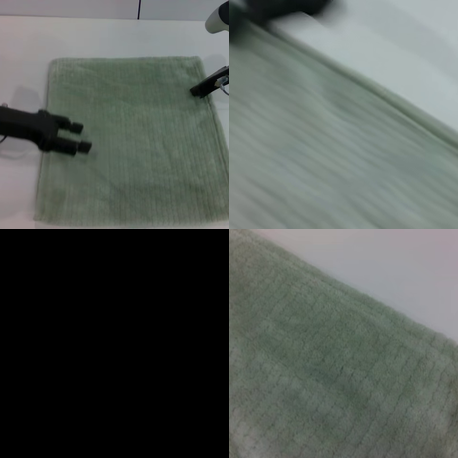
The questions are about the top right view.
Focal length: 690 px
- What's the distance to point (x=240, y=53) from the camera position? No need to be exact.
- Approximately 42 cm
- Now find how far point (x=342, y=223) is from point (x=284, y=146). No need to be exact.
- Approximately 5 cm
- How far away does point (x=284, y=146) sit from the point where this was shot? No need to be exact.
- Approximately 37 cm
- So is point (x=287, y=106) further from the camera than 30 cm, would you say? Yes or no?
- Yes
